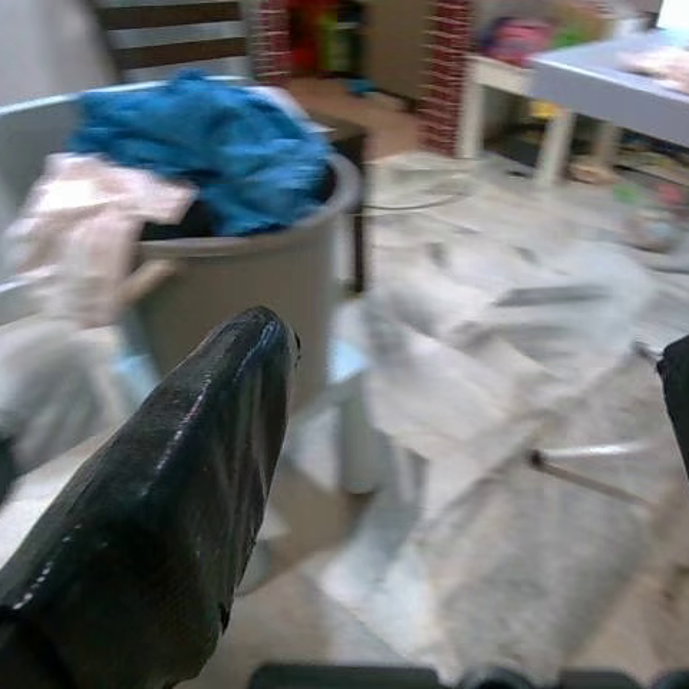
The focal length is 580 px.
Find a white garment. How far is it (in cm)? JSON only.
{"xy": [73, 237], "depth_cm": 52.6}
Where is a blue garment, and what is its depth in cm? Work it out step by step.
Position in the image: (201, 129)
Edges: (113, 92), (316, 206)
Span in pixels = √((316 − 113)² + (206 − 92)²) = 233 px
Physical span ≈ 22.5 cm
Distance = focal length × physical span / span in pixels = 580 × 22.5 / 233 = 56.0 cm
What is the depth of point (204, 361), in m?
0.076
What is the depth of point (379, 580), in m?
0.906
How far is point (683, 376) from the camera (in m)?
0.094
